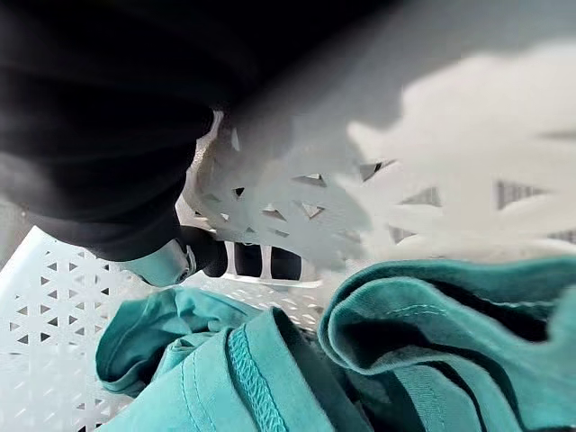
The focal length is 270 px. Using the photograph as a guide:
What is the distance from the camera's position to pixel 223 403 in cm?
8.8

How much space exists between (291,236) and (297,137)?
0.03m

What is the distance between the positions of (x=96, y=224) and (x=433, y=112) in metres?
0.07

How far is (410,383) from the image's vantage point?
0.312ft

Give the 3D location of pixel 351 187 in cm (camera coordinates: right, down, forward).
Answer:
(1.6, -0.9, 6.2)

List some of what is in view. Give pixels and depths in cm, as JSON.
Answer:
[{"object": "teal garment", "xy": [271, 369], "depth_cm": 8.9}]

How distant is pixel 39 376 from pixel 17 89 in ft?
0.66

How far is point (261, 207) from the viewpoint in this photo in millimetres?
82

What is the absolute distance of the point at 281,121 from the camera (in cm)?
6.0

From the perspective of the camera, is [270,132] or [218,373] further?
[218,373]

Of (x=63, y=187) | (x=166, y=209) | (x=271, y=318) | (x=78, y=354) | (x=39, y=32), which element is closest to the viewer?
(x=39, y=32)

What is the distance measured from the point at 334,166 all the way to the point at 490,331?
0.05 m

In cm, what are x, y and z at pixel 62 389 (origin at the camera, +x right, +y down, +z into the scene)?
(-14.0, 10.4, 17.4)

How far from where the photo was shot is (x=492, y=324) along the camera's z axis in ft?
0.20

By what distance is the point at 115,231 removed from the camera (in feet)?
0.23

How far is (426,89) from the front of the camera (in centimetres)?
4.4

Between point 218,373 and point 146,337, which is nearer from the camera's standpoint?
point 218,373

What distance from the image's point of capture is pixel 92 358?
0.606 ft
